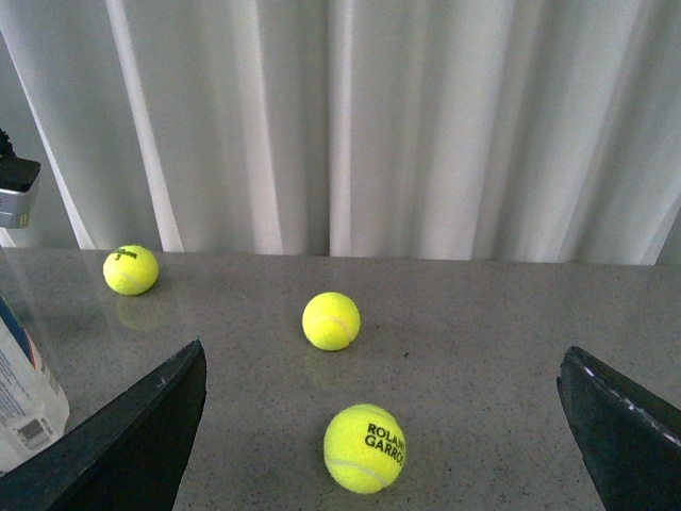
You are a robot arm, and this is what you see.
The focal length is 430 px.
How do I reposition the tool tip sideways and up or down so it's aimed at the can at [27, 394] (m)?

0.254 m left, then 0.185 m down

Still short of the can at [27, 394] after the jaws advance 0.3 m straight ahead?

no

